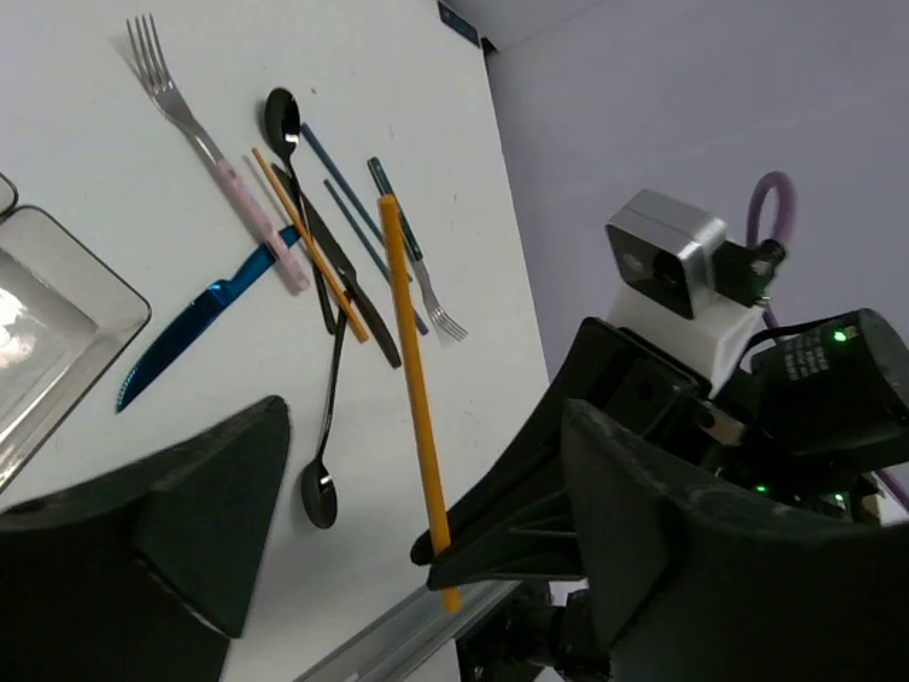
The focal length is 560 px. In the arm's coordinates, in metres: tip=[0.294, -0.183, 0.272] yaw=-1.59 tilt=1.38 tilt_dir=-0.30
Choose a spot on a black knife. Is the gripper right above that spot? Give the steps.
Black knife: at (317, 226)
Spot straight below the gripper: (23, 473)
Offset right in the image ≈ 0.171 m
Offset up in the image ≈ 0.231 m
Image right, in the arm's axes = (cos(yaw), sin(yaw)) = (cos(-1.59), sin(-1.59)) = (-0.019, -1.000)
Image up, in the arm's axes = (-sin(yaw), cos(yaw)) = (1.000, -0.019)
Move = offset right × image right + offset up × image up = 0.171 × (-0.019, -1.000) + 0.231 × (1.000, -0.019) = (0.228, -0.175) m
Target = tip + move = (0.294, -0.183) + (0.228, -0.175) = (0.522, -0.358) m
Length of the move = √(0.228² + (-0.175)²) = 0.287 m
Lined up (within 0.02 m)? 0.287 ≥ 0.02, so no
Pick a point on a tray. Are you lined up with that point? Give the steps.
Tray: at (71, 313)
Spot straight below the gripper: (23, 473)
Offset right in the image ≈ 0.002 m
Offset up in the image ≈ 0.091 m
Image right, in the arm's axes = (cos(yaw), sin(yaw)) = (cos(-1.59), sin(-1.59)) = (-0.019, -1.000)
Image up, in the arm's axes = (-sin(yaw), cos(yaw)) = (1.000, -0.019)
Move = offset right × image right + offset up × image up = 0.002 × (-0.019, -1.000) + 0.091 × (1.000, -0.019) = (0.091, -0.004) m
Target = tip + move = (0.294, -0.183) + (0.091, -0.004) = (0.385, -0.187) m
Length of the move = √(0.091² + (-0.004)²) = 0.091 m
Lined up (within 0.02 m)? 0.091 ≥ 0.02, so no
